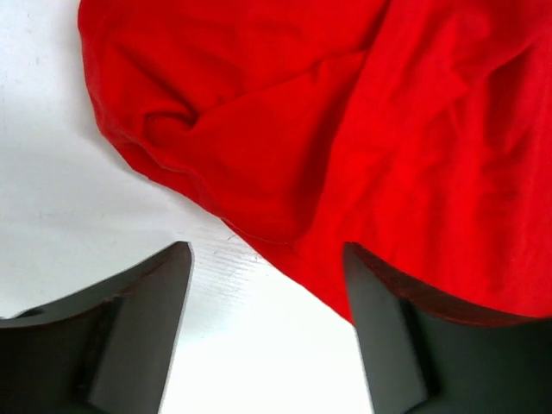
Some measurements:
ok so point [58, 153] and point [166, 340], which one is further away from the camera in this shot
Use a full sentence.
Comparing point [58, 153] with point [166, 340], the object at greater depth is point [58, 153].

Estimate how far from the lens point [311, 29] is. Use mm. A rough figure will do. Use a full sentence.
In camera coordinates, point [311, 29] has a depth of 159 millimeters.

Is point [186, 72] in excess of 230 millimeters from the lens? True or false?
False.

Compute the depth of point [433, 69] in camera coordinates. Use mm. A rough figure will do. Use a full sentence.
The camera depth at point [433, 69] is 174 millimeters.

I'd like the distance from the camera to point [2, 157]. Use mm. A rough figure will do. Use a full sentence.
In camera coordinates, point [2, 157] has a depth of 147 millimeters.

How long would a straight line from point [186, 72] to point [58, 153] be in mm? A rough figure will do. Tell me briefly.
Straight-line distance, point [186, 72] to point [58, 153]: 69 millimeters.

How far does the camera sit from point [39, 76] in mm? A rough figure will do. Use a full sentence.
The camera depth at point [39, 76] is 141 millimeters.

